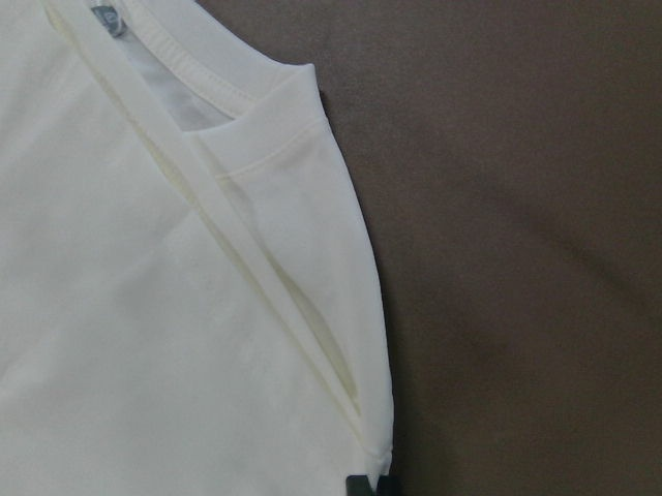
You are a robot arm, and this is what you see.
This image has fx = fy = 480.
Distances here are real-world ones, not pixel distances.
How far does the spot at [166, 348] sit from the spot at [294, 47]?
Somewhere around 12.9 centimetres.
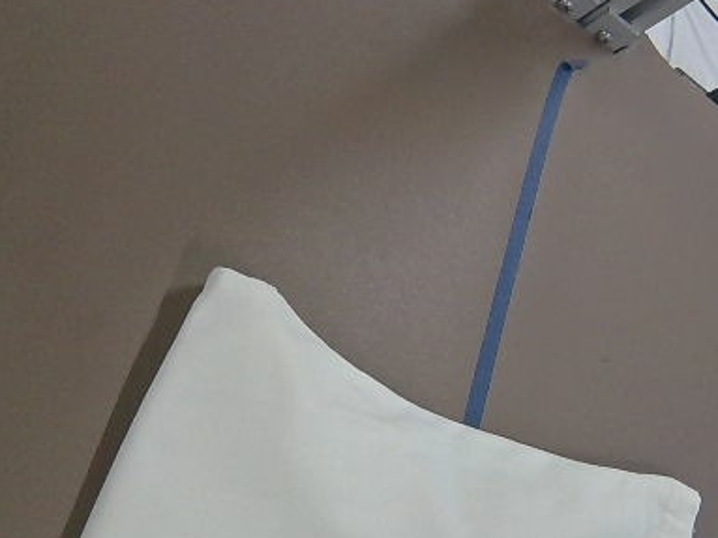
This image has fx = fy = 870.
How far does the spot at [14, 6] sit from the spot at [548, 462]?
Somewhere around 30.9 centimetres.
